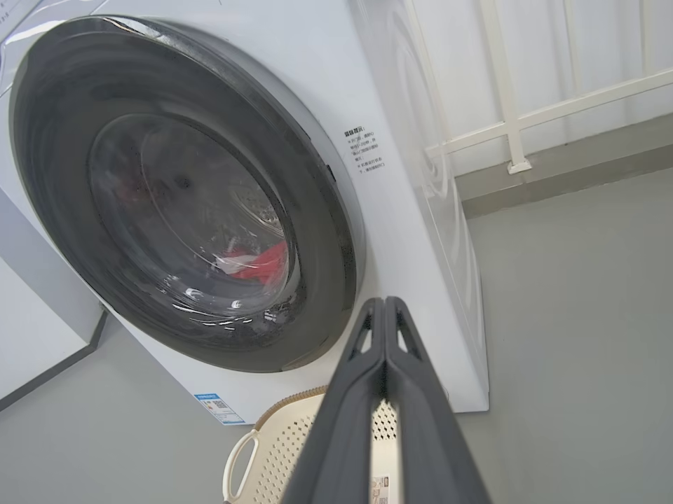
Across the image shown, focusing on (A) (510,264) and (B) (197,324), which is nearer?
(B) (197,324)

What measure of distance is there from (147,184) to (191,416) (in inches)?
26.52

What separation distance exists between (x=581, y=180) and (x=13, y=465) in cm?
208.9

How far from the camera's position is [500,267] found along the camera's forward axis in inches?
35.38

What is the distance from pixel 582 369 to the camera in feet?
1.79

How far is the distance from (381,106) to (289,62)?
0.10 meters

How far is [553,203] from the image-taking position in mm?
1057

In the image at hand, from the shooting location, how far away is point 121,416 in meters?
1.10

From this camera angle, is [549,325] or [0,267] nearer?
[549,325]

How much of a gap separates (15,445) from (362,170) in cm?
169.7

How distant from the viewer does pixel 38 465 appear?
1079 mm

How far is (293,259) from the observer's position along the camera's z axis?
1.440 feet

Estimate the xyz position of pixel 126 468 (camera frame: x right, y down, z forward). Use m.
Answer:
(-0.535, 0.552, 0.872)

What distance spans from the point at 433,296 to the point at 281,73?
0.31 m

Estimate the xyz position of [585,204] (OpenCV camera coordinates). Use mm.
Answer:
(749, -146, 975)

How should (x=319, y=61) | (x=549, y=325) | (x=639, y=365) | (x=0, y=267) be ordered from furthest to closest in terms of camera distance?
(x=0, y=267)
(x=549, y=325)
(x=639, y=365)
(x=319, y=61)

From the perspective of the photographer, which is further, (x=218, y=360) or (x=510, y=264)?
(x=510, y=264)

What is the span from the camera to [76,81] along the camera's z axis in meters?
0.39

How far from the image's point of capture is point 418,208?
394 millimetres

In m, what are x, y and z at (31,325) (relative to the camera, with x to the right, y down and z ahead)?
(-1.397, 0.338, 1.657)

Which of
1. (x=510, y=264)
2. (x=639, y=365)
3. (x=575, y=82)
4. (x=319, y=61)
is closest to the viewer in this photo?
(x=319, y=61)

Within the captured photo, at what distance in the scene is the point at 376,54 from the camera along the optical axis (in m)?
0.35

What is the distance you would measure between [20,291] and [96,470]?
1113mm
